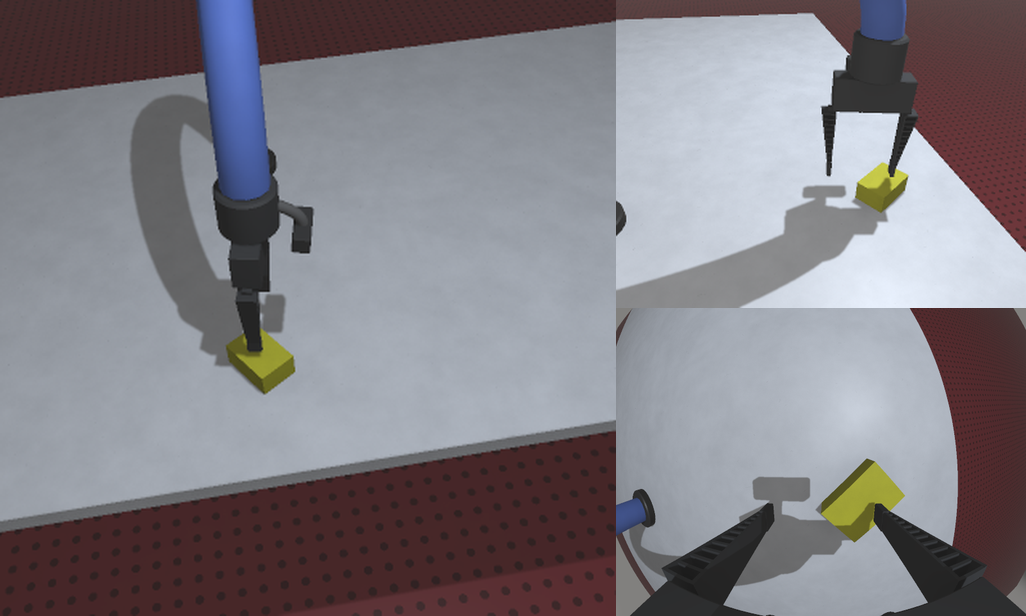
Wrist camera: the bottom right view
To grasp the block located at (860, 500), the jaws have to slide right.
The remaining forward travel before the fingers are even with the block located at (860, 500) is 1.4 centimetres.
